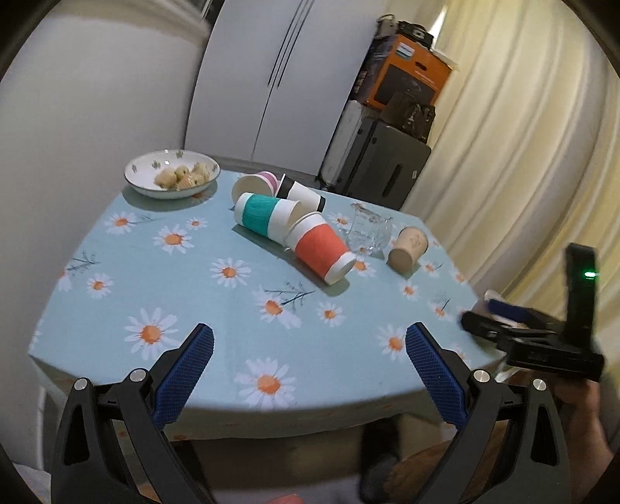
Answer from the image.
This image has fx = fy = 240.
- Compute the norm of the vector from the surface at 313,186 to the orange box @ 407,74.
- About 102.4 cm
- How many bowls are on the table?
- One bowl.
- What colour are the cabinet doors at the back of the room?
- The cabinet doors are white or light grey.
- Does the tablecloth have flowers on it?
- Yes, the tablecloth has a pattern of daisies.
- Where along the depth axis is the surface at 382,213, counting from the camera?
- About 62.9 cm
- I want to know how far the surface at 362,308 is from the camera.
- About 33.8 cm
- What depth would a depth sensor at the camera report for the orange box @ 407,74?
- About 100.3 cm
